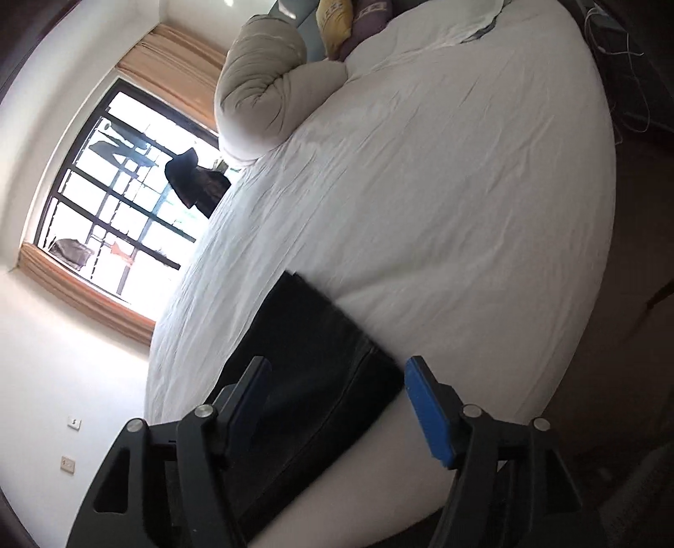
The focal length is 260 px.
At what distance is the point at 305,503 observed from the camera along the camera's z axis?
0.144 m

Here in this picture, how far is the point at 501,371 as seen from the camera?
10.8 cm

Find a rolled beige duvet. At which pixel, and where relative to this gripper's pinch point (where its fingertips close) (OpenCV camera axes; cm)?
[269, 84], offset (-24.0, -78.4, 55.8)

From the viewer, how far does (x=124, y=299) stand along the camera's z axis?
215.7 centimetres

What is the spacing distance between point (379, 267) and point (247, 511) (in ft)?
0.807

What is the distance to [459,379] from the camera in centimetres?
12.2

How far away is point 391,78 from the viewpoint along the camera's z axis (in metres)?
0.438

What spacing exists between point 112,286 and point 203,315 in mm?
2882

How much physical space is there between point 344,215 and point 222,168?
2.588 meters

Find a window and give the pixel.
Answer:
(118, 185)

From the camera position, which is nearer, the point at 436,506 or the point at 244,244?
the point at 436,506

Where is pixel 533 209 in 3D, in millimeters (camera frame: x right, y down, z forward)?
(126, -54, 126)

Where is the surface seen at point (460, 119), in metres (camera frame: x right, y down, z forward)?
(0.135, -0.189, 0.213)

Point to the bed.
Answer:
(541, 126)

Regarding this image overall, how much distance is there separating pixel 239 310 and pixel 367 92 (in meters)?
0.567

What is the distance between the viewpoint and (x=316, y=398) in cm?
17.8

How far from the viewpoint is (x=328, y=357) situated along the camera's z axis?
19.2 cm

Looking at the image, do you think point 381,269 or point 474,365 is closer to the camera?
point 474,365

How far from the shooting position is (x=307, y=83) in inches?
27.64

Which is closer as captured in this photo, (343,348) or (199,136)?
(343,348)
